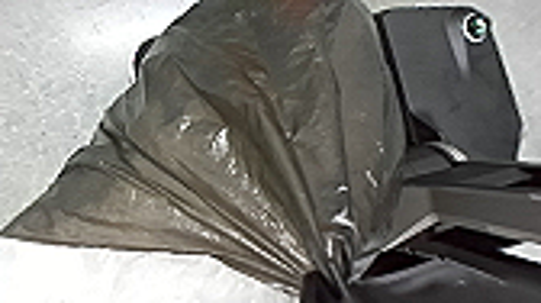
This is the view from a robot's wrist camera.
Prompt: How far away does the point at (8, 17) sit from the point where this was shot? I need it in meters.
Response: 0.635 metres

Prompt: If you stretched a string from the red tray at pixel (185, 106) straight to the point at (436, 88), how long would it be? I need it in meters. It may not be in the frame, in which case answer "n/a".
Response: n/a

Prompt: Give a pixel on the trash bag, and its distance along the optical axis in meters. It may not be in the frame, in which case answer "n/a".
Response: (265, 146), 0.145 metres

